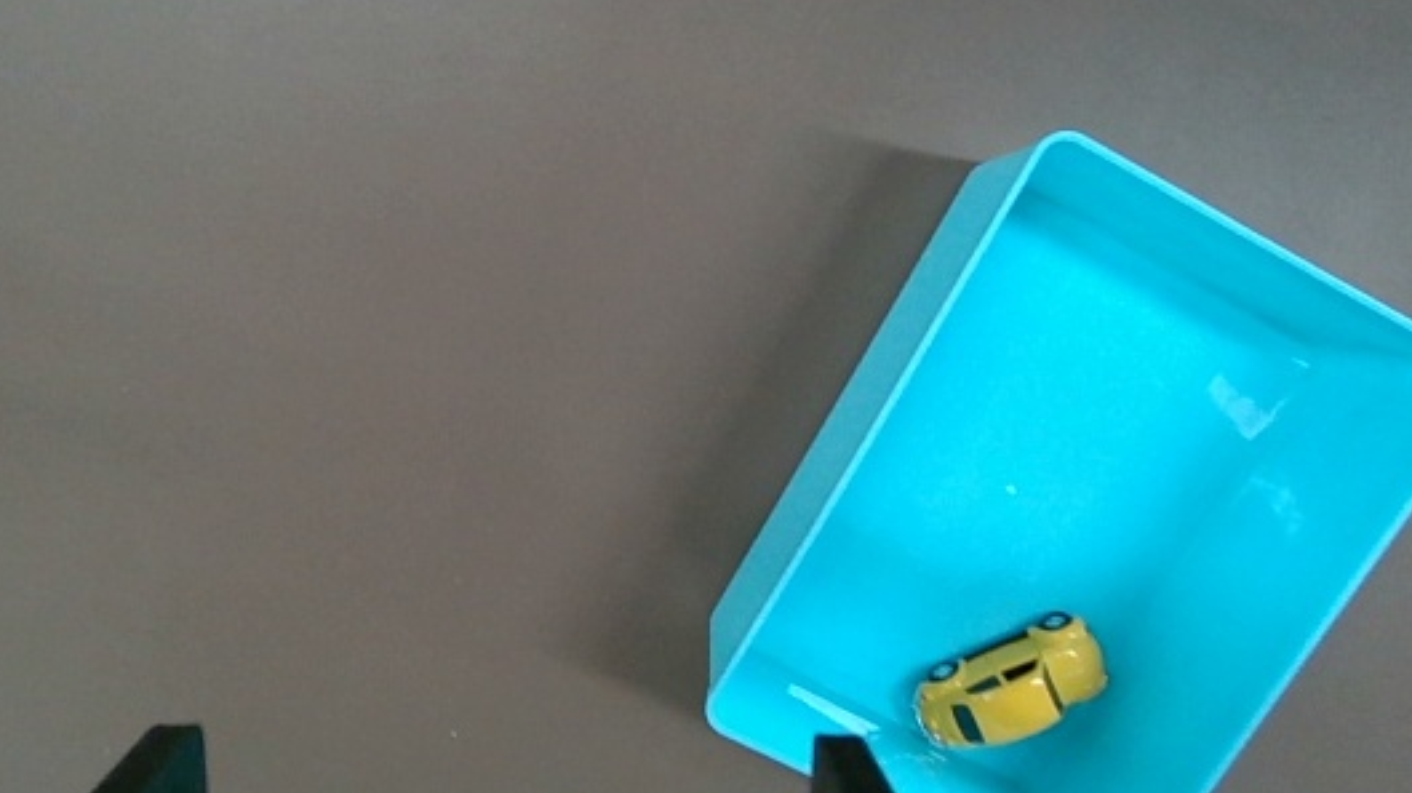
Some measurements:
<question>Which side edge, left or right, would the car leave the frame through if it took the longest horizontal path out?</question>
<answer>left</answer>
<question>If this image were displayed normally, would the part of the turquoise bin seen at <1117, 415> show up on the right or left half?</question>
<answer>right</answer>
